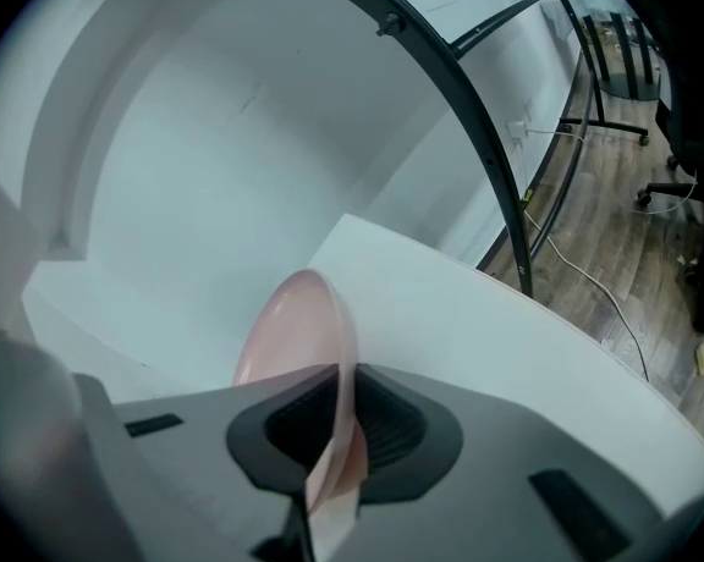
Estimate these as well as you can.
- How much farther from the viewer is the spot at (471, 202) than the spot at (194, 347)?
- ~10.3 centimetres
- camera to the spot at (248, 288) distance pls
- ~47.5 centimetres
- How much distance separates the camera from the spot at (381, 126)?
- ~38.0 centimetres
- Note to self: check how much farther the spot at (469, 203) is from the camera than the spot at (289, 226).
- ~13.1 centimetres
